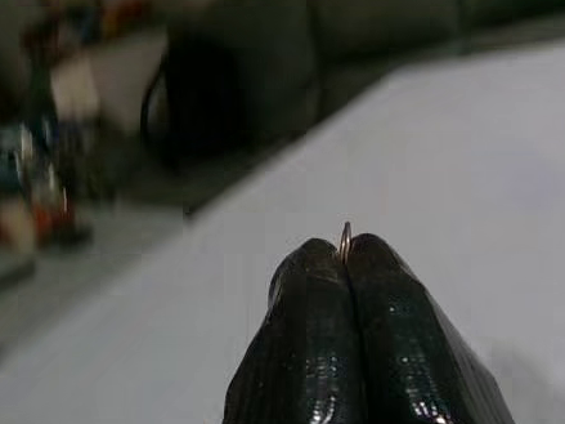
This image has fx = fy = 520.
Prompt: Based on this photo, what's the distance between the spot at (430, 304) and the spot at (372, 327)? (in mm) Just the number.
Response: 9

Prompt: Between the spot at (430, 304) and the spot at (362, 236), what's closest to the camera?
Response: spot at (430, 304)

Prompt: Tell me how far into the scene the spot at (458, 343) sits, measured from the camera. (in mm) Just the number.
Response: 66

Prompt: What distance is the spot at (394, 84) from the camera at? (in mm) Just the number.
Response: 778

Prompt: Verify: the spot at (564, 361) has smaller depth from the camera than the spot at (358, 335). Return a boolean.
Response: False

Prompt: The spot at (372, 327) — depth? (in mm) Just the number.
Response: 67

